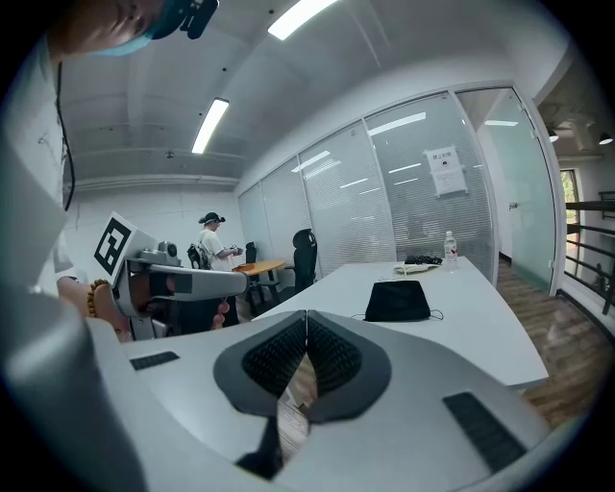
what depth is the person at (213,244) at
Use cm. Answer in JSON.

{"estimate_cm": 162.8}

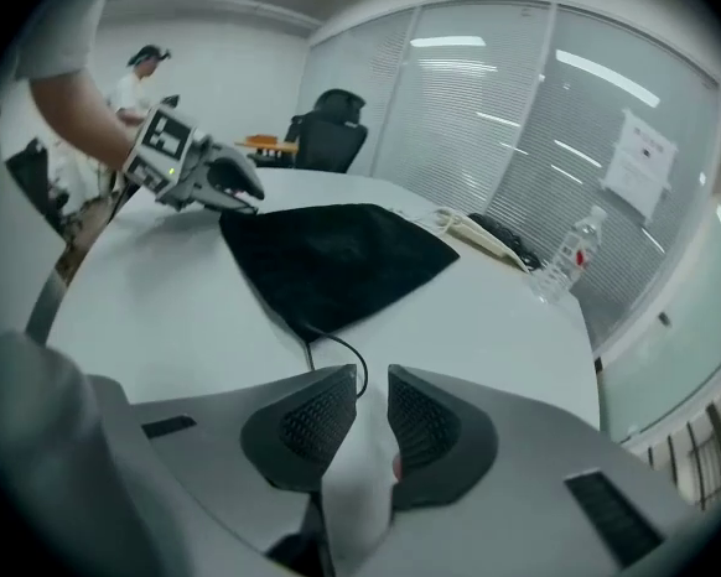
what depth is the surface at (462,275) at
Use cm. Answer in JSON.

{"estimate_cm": 29.6}

